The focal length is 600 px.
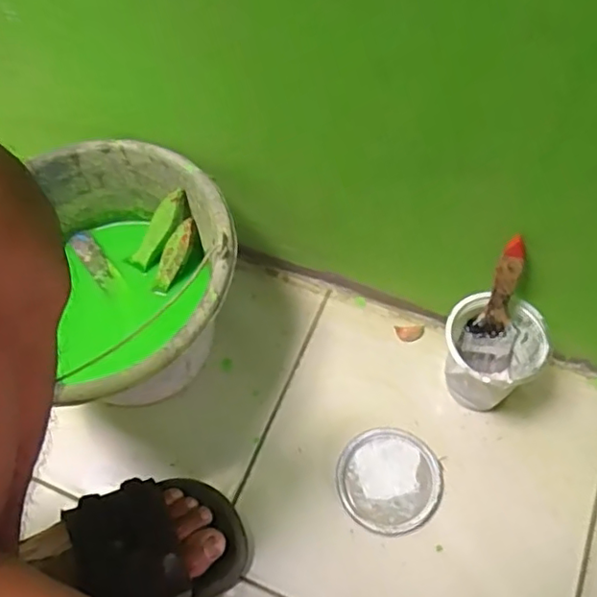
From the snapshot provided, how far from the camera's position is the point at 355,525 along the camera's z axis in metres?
0.553

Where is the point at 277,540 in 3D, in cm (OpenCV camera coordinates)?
(-1.9, 22.2, 55.1)

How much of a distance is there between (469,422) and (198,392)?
277 millimetres

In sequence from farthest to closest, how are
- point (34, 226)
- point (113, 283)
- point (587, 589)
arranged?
point (113, 283)
point (587, 589)
point (34, 226)

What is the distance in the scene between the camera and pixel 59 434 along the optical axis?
57.1 centimetres

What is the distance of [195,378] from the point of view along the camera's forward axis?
0.632 m

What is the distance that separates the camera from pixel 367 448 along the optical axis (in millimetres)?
581

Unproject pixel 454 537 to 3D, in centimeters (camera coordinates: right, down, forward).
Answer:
(14.1, 21.5, 54.2)

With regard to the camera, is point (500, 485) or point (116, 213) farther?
point (116, 213)

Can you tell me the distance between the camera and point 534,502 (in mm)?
552

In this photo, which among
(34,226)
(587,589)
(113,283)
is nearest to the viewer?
(34,226)

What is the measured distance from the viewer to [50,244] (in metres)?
0.249

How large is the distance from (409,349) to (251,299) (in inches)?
7.21

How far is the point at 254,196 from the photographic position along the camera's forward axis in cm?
60.6

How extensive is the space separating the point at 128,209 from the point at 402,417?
34.9 centimetres

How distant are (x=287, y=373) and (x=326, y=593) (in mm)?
209

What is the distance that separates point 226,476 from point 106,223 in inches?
11.37

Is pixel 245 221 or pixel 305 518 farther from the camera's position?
pixel 245 221

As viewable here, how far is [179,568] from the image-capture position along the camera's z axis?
0.505m

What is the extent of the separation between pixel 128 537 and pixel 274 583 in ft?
0.443

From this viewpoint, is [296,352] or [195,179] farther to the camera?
[296,352]

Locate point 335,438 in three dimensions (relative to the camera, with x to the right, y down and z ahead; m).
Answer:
(0.036, 0.136, 0.588)

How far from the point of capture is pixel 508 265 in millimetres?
492
